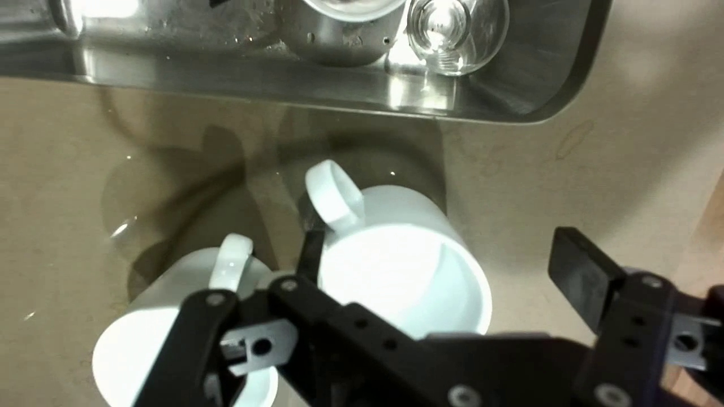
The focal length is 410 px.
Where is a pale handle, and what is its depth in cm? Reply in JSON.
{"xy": [335, 195], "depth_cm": 17.6}
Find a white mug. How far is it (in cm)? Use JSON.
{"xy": [222, 267], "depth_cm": 19.1}
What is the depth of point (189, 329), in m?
0.096
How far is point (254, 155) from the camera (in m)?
0.236
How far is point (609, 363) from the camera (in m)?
0.076
